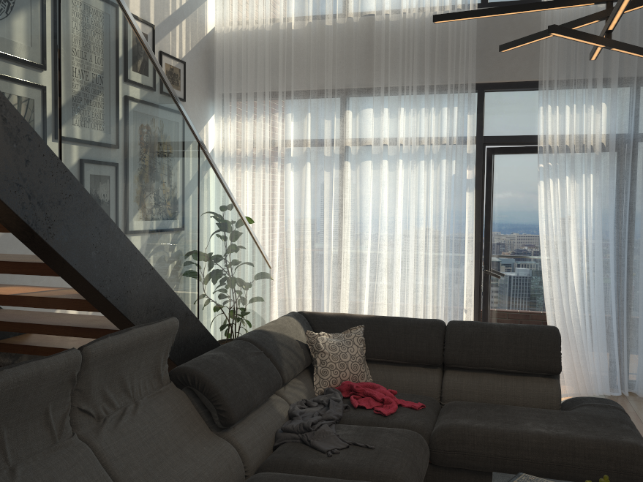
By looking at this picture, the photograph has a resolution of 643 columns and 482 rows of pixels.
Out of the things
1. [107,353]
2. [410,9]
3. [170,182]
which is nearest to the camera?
[107,353]

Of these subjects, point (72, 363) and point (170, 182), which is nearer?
point (72, 363)

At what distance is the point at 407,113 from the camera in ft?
17.8

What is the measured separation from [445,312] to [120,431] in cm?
363

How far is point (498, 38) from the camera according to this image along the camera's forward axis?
5.35 m

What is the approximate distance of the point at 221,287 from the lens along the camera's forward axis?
11.6 ft

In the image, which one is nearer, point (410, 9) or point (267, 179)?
point (410, 9)

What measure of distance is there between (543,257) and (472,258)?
0.55 meters

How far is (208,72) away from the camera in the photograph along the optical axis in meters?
5.89

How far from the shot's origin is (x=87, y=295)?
7.98 feet

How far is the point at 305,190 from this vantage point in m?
5.79

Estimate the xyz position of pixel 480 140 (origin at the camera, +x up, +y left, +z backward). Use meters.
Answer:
(0.85, -1.34, -5.48)

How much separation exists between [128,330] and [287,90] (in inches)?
151

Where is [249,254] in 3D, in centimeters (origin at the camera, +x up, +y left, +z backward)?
(-8, 44, -390)

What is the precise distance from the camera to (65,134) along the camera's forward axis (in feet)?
7.36

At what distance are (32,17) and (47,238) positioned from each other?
0.71 m

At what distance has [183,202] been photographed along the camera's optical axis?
309 cm

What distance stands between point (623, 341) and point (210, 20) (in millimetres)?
4431

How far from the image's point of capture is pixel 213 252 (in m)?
3.42

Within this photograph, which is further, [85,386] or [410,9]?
[410,9]

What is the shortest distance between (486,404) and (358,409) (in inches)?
27.7

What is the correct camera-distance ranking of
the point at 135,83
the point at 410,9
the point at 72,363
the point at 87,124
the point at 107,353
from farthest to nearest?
the point at 410,9 → the point at 135,83 → the point at 87,124 → the point at 107,353 → the point at 72,363

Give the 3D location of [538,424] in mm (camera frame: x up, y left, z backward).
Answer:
(-882, -1040, -3128)
